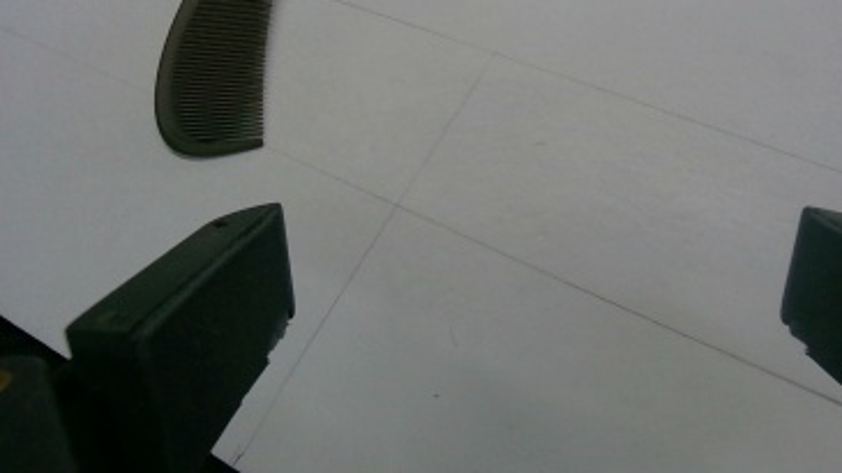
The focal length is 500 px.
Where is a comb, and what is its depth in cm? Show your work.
Position in the image: (213, 61)
Opposite edges: (169, 34), (265, 42)
Span in the image = sqrt((265 - 169)^2 + (42 - 34)^2) = 96 px
Real span ≈ 4.9 cm
Depth = focal length * real span / span in the image = 500 * 4.9 / 96 = 25.5 cm
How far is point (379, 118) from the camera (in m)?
0.231
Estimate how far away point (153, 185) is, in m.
0.221
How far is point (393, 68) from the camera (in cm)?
24.5
